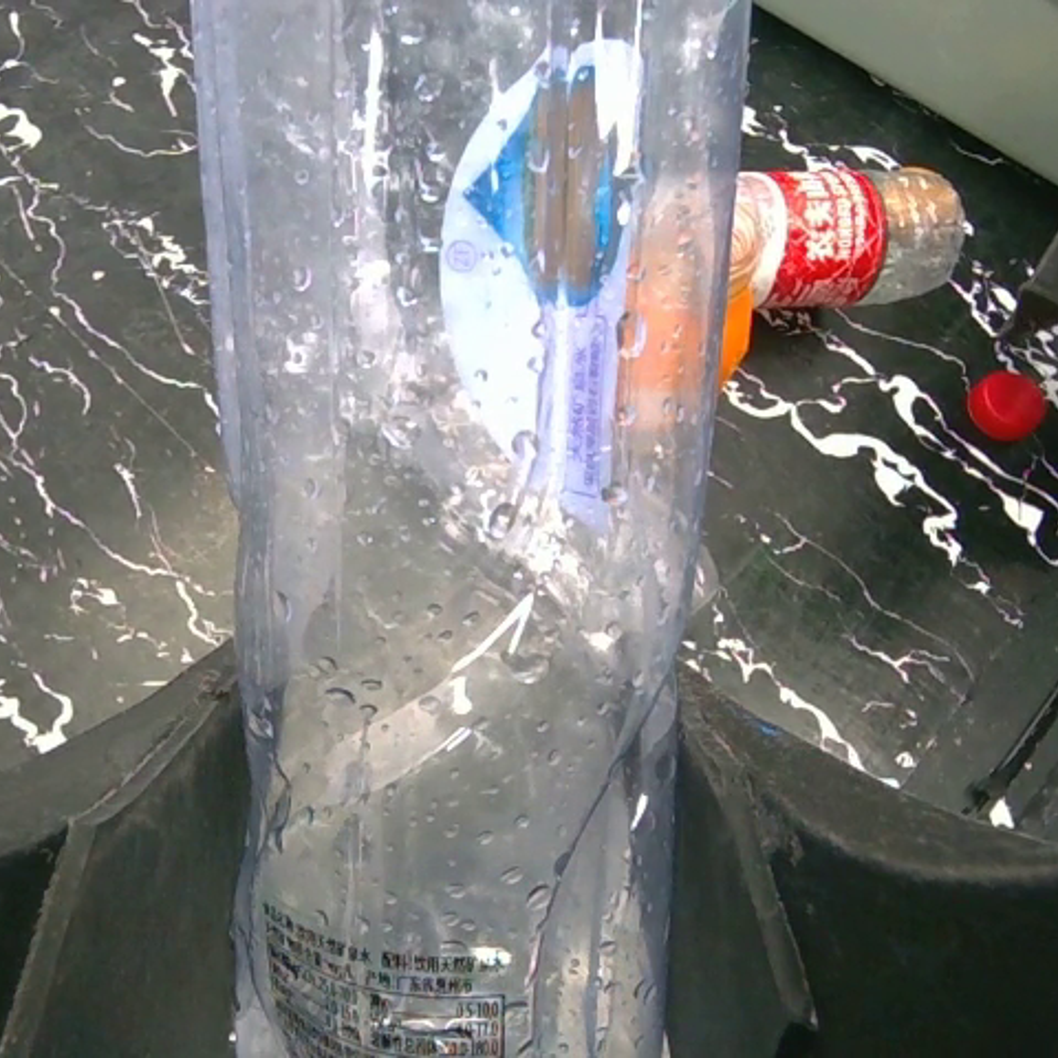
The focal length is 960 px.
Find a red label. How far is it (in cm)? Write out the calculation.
Location: (836, 208)
Edges: (825, 170), (825, 305)
Span in pixels = 305 - 170 = 135 px
Real span ≈ 5.9 cm
Distance from the camera = focal length * real span / span in pixels = 960 * 5.9 / 135 = 42.0 cm
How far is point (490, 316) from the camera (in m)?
0.09
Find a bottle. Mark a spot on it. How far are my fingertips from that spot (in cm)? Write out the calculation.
Where the fingertips would meet: pixel (443, 652), depth ≈ 14.9 cm
Bottle: pixel (466, 153), depth ≈ 8.8 cm
Forward = object depth - fingertip depth = 8.8 - 14.9 = -6.1 cm
Right of the fingertips ≈ 0.3 cm
Down from the fingertips ≈ -5.3 cm
Distance = sqrt(forward^2 + right^2 + down^2) = sqrt((-6.1)^2 + 0.3^2 + (-5.3)^2) = 8.1 cm
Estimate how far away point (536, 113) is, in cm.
8.8
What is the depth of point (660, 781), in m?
0.11
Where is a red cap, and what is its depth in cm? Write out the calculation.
Location: (1003, 397)
Edges: (981, 380), (1033, 431)
Span in pixels = sqrt((1033 - 981)^2 + (431 - 380)^2) = 73 px
Real span ≈ 3.3 cm
Distance from the camera = focal length * real span / span in pixels = 960 * 3.3 / 73 = 43.4 cm
